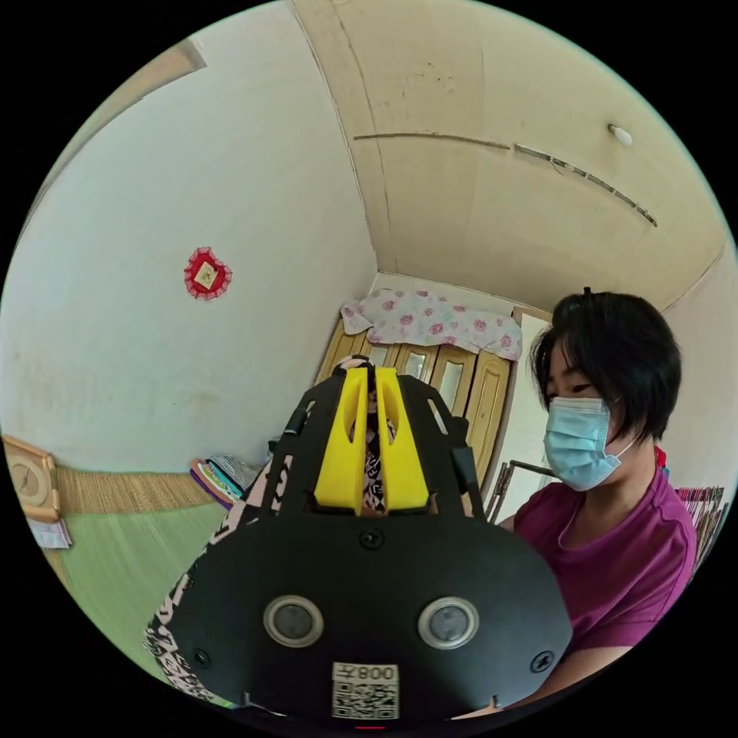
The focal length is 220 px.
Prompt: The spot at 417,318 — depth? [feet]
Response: 6.7 feet

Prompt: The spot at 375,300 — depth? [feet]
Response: 7.2 feet

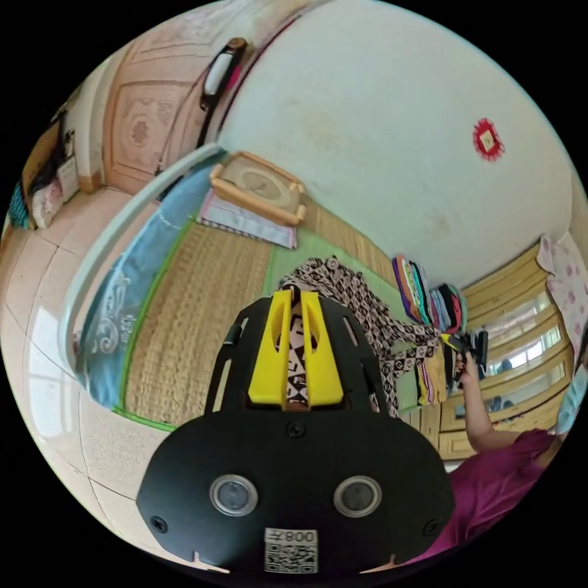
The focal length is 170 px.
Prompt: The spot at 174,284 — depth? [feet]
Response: 1.2 feet

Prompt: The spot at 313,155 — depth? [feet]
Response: 2.2 feet

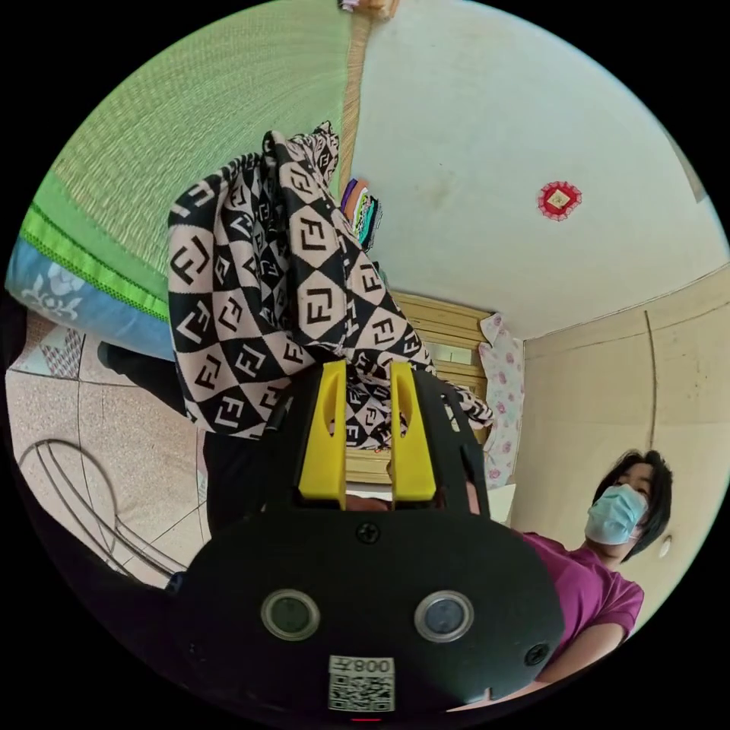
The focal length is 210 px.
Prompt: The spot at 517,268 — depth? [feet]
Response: 4.5 feet

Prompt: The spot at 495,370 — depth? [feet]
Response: 6.7 feet

